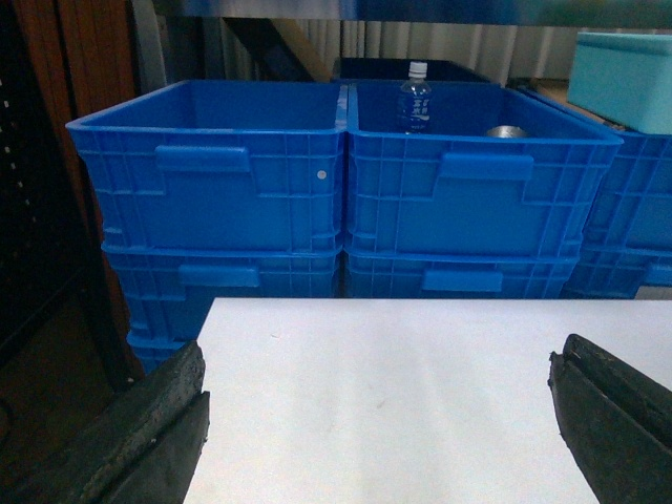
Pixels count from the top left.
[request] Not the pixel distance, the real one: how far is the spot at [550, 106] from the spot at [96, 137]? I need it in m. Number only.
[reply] 0.673
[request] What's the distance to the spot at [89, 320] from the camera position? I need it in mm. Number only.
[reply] 1010
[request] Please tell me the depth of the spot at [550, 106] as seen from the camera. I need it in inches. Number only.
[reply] 27.7
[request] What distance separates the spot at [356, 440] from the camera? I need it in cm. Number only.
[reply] 37.4
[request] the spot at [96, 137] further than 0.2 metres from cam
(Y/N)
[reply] Y
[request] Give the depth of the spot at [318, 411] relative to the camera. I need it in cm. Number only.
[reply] 40.2
